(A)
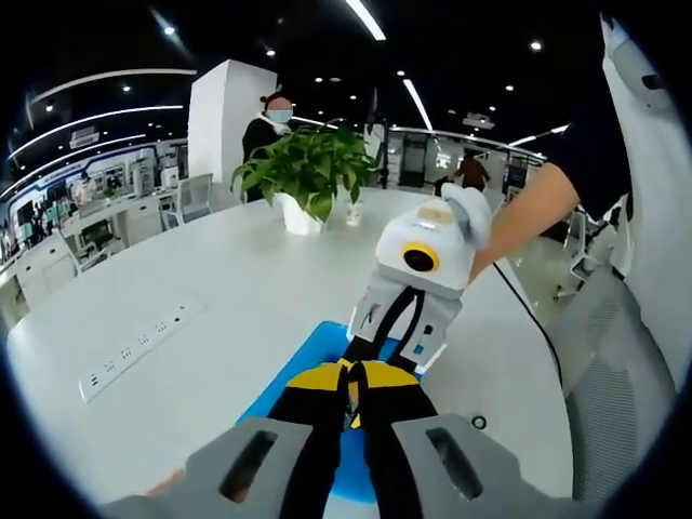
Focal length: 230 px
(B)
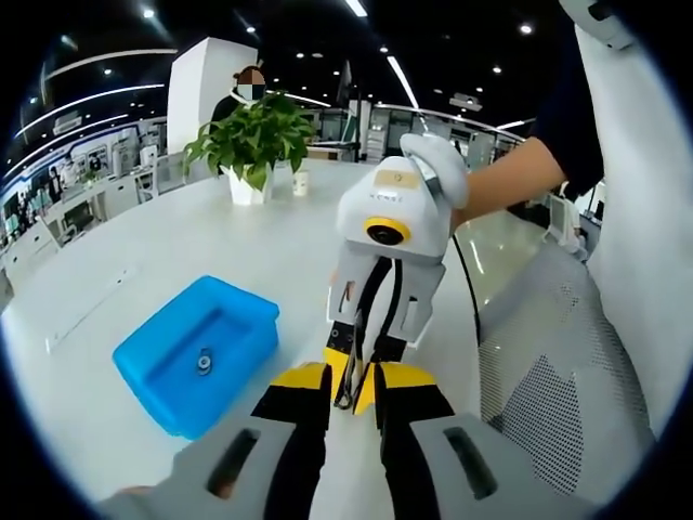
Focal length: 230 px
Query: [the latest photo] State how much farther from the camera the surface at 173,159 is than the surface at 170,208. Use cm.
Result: 108 cm
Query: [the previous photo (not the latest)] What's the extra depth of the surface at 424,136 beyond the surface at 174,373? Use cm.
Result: 480 cm
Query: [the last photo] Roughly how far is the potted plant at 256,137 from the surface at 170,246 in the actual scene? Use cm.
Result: 32 cm
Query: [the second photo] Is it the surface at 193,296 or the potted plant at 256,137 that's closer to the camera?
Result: The surface at 193,296
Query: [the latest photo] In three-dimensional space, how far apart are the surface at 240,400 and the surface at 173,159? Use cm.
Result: 261 cm
